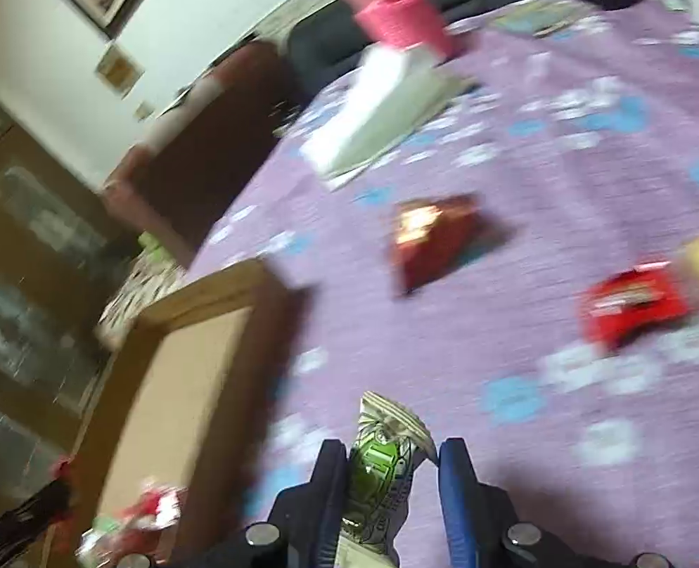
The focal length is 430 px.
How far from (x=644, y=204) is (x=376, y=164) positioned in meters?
0.24

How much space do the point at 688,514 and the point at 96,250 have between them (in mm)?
3529

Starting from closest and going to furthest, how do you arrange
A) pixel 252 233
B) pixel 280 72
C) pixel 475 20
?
1. pixel 252 233
2. pixel 475 20
3. pixel 280 72

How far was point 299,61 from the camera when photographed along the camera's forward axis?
1527 millimetres

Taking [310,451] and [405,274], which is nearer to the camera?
[310,451]

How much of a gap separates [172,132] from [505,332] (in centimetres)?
143.9

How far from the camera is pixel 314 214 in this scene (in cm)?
37.8

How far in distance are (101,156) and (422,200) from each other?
326.4 cm

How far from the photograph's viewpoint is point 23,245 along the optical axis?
2.46 m

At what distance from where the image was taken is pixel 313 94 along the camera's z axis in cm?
157.5

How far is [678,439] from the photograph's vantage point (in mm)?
106

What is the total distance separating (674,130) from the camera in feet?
0.57

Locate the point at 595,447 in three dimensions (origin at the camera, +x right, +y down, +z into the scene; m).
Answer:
(0.085, 0.055, 0.125)

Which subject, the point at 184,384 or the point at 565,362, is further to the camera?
the point at 184,384

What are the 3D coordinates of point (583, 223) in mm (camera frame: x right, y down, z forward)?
(113, -33, 189)

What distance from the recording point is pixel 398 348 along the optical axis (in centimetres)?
21.6

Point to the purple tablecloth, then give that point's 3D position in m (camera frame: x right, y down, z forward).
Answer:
[573, 152], at (0.128, -0.081, 0.221)

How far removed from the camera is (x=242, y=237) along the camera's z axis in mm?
444
